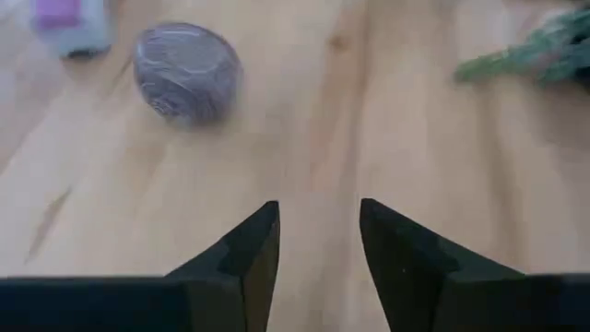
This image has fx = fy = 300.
Between the light wood tabletop at pixel x=370, y=120 and the surface at x=182, y=232, the distance is 147 millimeters.
The light wood tabletop at pixel x=370, y=120 lies at roughly 220 millimeters from the camera.
Straight-line distance, the surface at x=287, y=109 to the round grey-purple ball at pixel x=189, y=71: 74 millimeters.
Of the round grey-purple ball at pixel x=189, y=71 and the surface at x=287, y=109, the one sitting further away is the surface at x=287, y=109.
Between the surface at x=189, y=206 and the surface at x=272, y=100, the object deeper in the scene is the surface at x=272, y=100.
